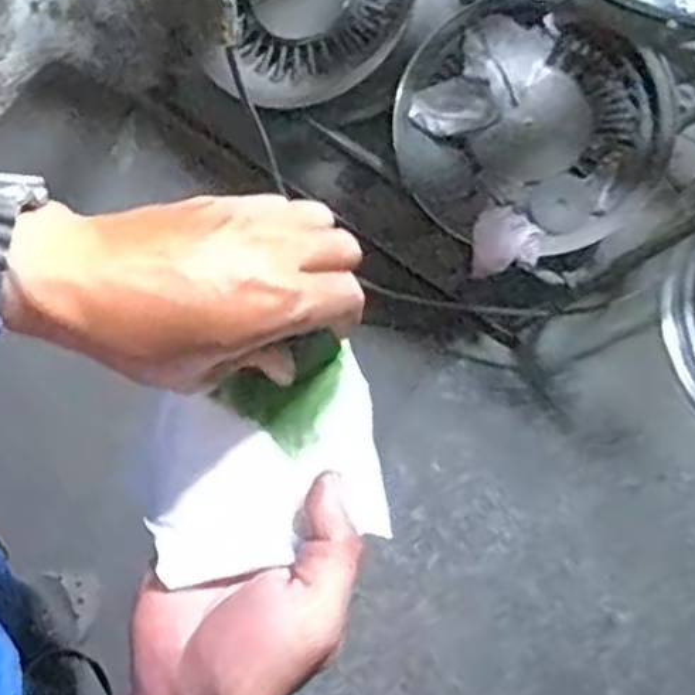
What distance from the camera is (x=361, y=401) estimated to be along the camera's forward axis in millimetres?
439

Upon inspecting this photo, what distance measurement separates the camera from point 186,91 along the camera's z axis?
4.675ft

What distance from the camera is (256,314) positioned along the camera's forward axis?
350 mm

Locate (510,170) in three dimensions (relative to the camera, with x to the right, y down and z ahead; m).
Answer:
(0.223, -0.257, 1.245)

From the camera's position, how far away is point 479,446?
1.432 meters

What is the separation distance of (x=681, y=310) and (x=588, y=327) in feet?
0.499

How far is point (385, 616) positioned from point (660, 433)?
0.516 m

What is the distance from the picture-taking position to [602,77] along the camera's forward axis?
123.9cm

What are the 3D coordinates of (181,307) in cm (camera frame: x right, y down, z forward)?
(-6.8, -1.7, 34.0)

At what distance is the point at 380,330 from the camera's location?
1431 millimetres

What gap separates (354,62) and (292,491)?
0.903 m

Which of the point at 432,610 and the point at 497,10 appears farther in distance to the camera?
the point at 432,610

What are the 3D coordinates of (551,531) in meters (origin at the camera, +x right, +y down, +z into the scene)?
(0.289, 0.262, 1.414)

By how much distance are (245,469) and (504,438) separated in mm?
1054

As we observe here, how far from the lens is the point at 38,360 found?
1.350 meters

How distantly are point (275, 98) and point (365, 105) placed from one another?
153 millimetres

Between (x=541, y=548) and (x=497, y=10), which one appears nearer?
(x=497, y=10)

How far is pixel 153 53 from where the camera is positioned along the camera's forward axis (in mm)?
1411

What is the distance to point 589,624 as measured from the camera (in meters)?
1.386

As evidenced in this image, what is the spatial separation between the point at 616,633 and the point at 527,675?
0.154 m
